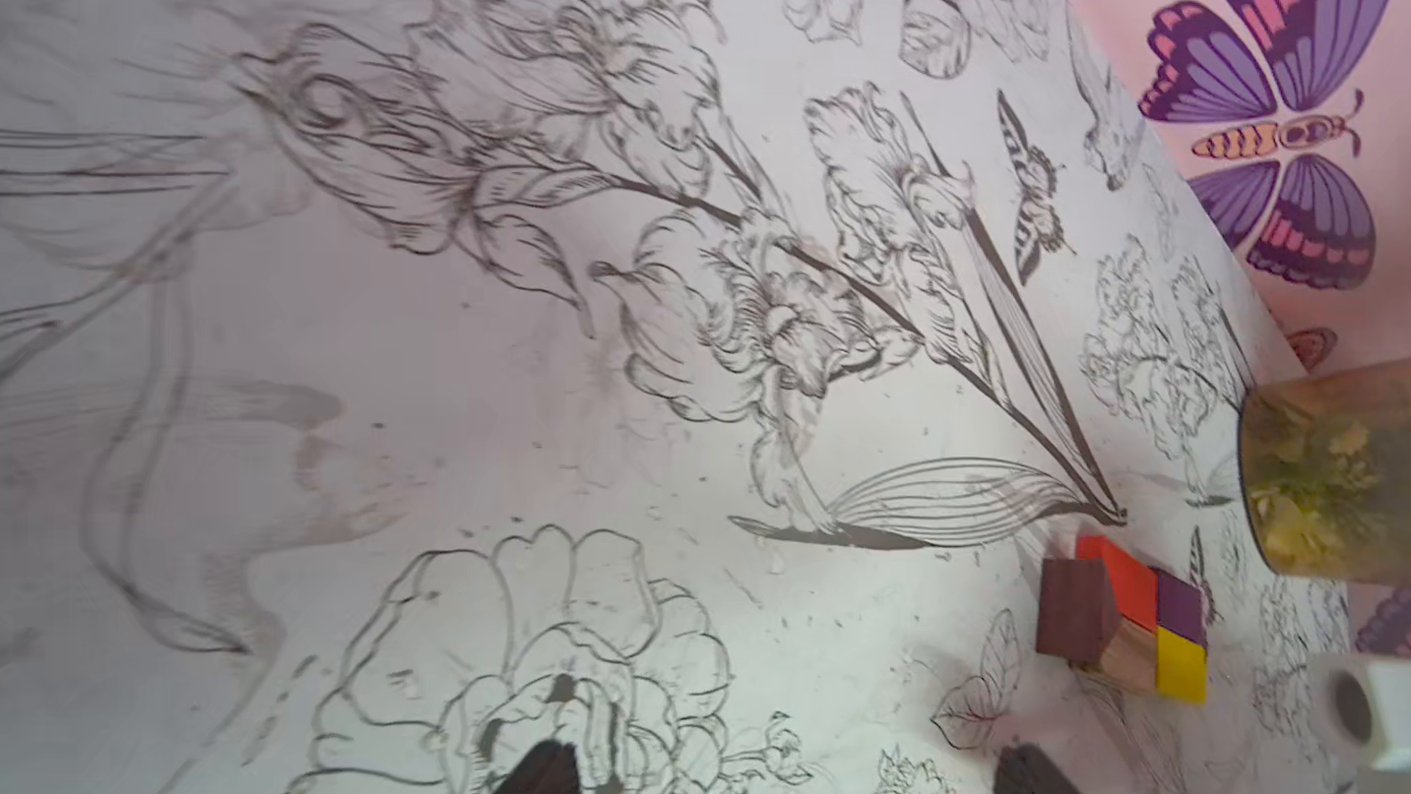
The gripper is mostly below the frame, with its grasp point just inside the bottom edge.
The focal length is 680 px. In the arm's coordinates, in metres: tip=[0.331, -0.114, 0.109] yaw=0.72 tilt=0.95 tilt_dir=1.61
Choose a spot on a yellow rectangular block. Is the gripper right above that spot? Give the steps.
Yellow rectangular block: at (1180, 655)
Spot straight below the gripper: (525, 688)
Error right in the picture ≈ 0.356 m
Error up in the picture ≈ -0.021 m, after correcting for the viewing angle (in raw pixels, the point is above the landing spot)
Picture right, in the arm's axes = (cos(yaw), sin(yaw)) = (cos(0.72), sin(0.72)) = (0.752, 0.659)
Picture up, in the arm's axes = (-sin(yaw), cos(yaw)) = (-0.659, 0.752)
Move = error right · picture right + error up · picture up = 0.356 · (0.752, 0.659) + (-0.021) · (-0.659, 0.752) = (0.282, 0.219) m
New position = tip + move = (0.331, -0.114) + (0.282, 0.219) = (0.613, 0.105) m
Distance to move = √(0.282² + 0.219²) = 0.357 m
Lined up (within 0.02 m)? 0.357 ≥ 0.02, so no
